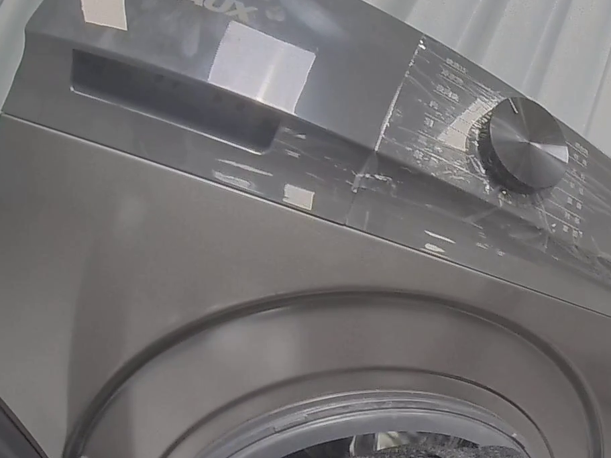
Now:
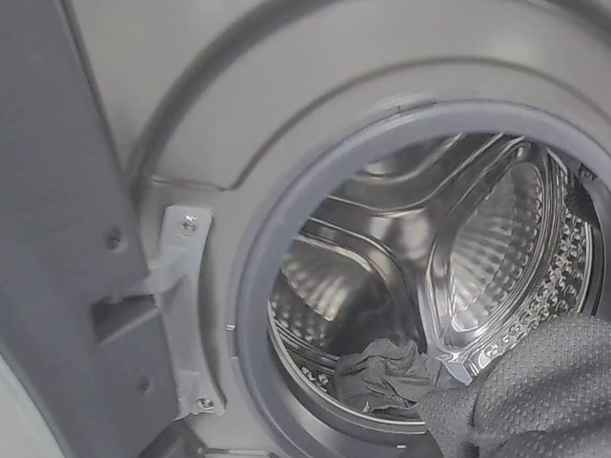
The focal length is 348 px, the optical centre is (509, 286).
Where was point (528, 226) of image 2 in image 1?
hidden
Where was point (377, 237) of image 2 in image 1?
hidden
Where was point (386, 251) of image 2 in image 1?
hidden
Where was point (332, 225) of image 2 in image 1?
hidden
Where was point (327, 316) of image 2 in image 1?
out of view
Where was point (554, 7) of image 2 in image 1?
[427, 307]
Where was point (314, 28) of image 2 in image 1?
[200, 357]
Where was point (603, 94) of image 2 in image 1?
[484, 370]
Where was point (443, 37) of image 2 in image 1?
[318, 355]
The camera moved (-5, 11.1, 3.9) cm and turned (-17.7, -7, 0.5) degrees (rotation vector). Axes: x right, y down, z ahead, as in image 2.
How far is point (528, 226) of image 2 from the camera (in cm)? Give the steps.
Match in image 1: hidden, so can't triangulate
Depth ≈ 59.6 cm
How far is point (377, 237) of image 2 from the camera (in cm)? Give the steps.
Match in image 1: hidden, so can't triangulate
Depth ≈ 46.1 cm
